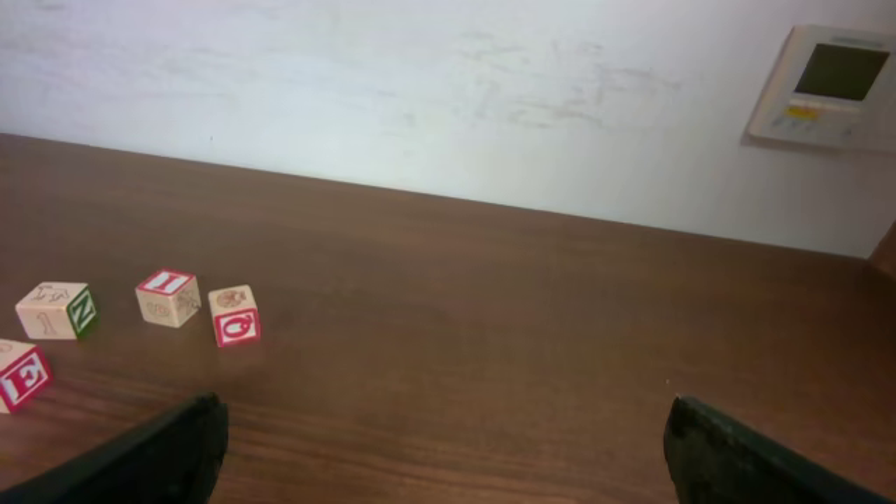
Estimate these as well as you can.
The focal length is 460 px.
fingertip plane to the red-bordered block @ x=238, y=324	207 mm
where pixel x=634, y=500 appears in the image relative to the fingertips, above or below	below
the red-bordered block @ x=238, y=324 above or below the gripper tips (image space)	above
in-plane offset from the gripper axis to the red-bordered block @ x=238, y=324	left 152 mm, down 116 mm
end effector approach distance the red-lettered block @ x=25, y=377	142 mm
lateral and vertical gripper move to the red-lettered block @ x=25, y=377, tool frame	left 254 mm, down 112 mm
